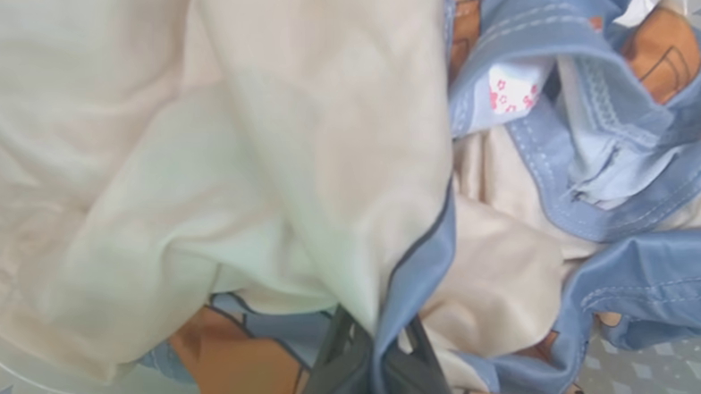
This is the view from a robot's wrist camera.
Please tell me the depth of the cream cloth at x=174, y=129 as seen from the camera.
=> 9.6 cm
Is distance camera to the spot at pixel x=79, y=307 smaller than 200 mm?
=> yes
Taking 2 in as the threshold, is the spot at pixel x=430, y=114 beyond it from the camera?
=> yes
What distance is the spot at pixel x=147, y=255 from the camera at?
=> 9.4 cm
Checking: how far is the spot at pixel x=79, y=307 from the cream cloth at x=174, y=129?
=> 5.1 cm
